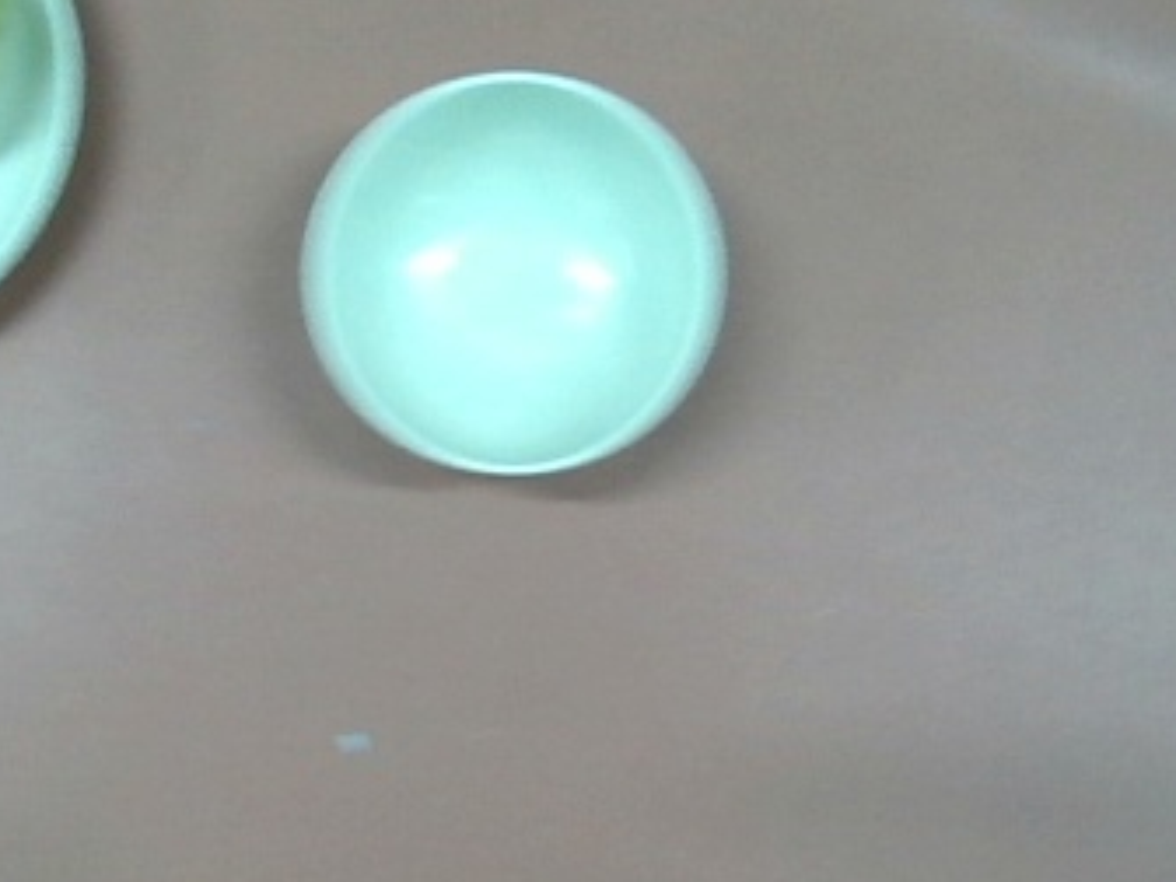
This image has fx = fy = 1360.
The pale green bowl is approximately 5.6 in in width.
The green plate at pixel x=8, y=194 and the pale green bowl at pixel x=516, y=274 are 7.5 in apart.
